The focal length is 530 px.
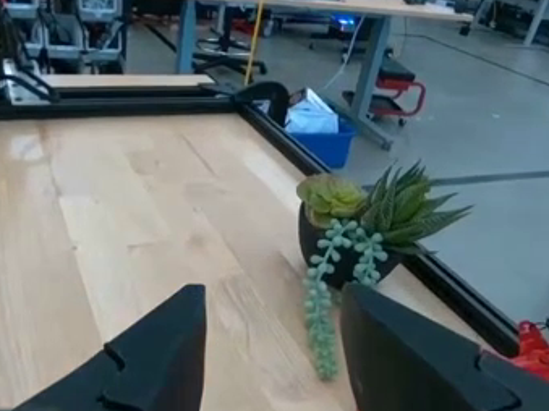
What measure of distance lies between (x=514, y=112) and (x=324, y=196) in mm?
3971

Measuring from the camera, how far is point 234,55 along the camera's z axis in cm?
347.7

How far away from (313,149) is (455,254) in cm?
79.5

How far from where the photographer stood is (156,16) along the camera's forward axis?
3717mm

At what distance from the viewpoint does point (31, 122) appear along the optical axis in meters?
0.645

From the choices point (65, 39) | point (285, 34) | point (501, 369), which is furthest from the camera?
point (285, 34)

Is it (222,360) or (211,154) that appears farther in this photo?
(211,154)

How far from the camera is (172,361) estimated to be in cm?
7.0

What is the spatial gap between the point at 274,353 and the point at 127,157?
0.329 metres

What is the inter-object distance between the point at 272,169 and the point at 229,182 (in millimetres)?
72

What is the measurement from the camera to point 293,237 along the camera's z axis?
0.530 meters

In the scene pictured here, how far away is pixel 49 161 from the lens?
0.574 m

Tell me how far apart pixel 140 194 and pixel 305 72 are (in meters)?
3.319

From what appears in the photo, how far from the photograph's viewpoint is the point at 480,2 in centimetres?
564.9

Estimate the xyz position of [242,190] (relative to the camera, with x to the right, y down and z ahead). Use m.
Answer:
(-0.038, -0.017, 0.594)

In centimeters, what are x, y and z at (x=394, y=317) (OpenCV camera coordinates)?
(1.9, 1.9, 8.9)

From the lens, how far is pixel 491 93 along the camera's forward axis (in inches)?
170.40

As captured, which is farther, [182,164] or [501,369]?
[182,164]

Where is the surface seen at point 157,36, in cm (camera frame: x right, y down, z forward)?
(-84.1, -120.9, 370.1)

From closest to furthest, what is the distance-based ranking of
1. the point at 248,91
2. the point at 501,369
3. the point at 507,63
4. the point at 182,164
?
the point at 501,369
the point at 182,164
the point at 248,91
the point at 507,63

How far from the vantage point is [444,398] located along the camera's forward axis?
0.068 meters

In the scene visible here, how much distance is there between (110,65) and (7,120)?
1.706 meters

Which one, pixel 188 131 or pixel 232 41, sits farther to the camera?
pixel 232 41
